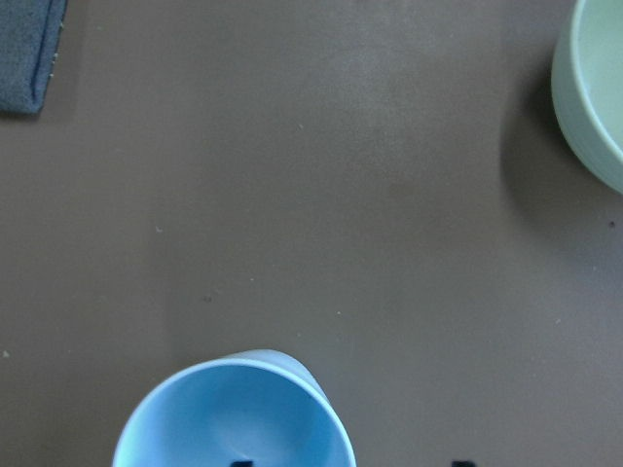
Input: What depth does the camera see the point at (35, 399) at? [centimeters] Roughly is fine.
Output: About 22 cm.
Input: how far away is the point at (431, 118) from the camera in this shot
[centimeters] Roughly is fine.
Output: About 24 cm.
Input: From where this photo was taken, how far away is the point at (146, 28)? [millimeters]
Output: About 246 mm.
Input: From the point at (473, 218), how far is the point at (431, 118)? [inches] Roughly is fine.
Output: About 2 in.
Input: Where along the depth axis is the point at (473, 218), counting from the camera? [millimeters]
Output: About 233 mm.
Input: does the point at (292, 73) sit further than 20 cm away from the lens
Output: Yep.
